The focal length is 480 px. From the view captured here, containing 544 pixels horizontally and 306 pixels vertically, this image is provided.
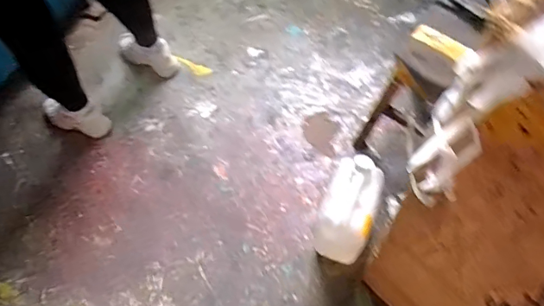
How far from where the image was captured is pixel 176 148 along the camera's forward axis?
56.70 inches

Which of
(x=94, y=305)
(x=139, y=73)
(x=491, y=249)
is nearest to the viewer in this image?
(x=491, y=249)

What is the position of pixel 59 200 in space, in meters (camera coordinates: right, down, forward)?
(-0.587, 0.130, 1.336)

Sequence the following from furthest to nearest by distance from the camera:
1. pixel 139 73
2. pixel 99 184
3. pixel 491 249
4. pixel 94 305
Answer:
1. pixel 139 73
2. pixel 99 184
3. pixel 94 305
4. pixel 491 249

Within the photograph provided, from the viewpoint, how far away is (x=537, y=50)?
403 mm

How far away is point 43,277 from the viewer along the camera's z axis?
4.113 feet

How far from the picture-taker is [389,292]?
3.843ft

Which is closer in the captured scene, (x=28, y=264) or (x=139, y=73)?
(x=28, y=264)

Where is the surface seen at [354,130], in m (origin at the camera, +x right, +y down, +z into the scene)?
(0.246, -0.068, 1.443)

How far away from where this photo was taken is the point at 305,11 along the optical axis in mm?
1657

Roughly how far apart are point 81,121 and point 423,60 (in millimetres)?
942

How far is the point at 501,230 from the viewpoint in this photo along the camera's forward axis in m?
0.632

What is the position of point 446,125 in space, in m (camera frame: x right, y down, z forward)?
(0.190, -0.030, 0.527)

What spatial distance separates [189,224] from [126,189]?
0.692 feet

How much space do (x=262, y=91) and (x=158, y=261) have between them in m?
0.594

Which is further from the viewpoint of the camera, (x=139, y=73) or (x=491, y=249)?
(x=139, y=73)

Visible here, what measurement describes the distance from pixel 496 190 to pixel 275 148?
88.5 cm

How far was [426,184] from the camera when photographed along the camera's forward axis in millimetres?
621

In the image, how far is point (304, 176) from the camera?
1374 mm

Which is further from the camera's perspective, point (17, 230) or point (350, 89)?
point (350, 89)

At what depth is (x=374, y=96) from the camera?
148.5cm

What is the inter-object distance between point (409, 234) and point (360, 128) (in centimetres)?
65.0

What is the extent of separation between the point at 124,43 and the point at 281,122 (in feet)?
1.807
